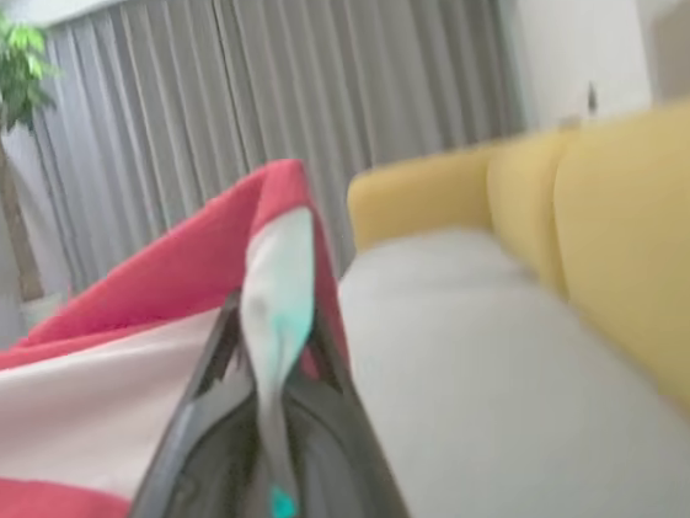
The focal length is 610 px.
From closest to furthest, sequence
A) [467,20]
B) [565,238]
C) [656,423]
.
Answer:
[656,423] < [565,238] < [467,20]

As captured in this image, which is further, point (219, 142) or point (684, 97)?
point (219, 142)

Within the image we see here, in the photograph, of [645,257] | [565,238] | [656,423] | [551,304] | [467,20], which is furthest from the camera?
[467,20]

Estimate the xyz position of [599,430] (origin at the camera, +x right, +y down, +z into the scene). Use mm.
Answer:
(268, 182, 684)

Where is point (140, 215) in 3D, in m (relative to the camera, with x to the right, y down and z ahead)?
(-1.331, -0.281, 3.834)

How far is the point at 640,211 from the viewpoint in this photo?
891 millimetres

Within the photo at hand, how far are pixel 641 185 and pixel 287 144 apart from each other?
2960mm

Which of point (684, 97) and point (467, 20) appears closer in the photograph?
point (684, 97)

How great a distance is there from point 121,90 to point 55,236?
106.4cm

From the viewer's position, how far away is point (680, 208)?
743 millimetres

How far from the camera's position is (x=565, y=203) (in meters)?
1.339

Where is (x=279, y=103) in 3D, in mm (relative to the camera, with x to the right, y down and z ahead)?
(-399, -940, 3665)

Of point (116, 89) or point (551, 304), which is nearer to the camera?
point (551, 304)

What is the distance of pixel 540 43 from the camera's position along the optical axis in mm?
2718

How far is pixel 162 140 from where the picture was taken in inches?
147.95

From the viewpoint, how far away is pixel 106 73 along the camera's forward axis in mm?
3734

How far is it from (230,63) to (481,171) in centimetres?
180.3

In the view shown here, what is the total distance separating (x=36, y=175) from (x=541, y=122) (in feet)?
9.987

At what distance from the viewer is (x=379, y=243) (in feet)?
9.278

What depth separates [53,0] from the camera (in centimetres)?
363.3

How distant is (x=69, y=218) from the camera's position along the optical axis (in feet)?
12.719

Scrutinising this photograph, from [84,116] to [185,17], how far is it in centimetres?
91.5

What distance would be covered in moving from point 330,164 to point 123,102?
1.393m
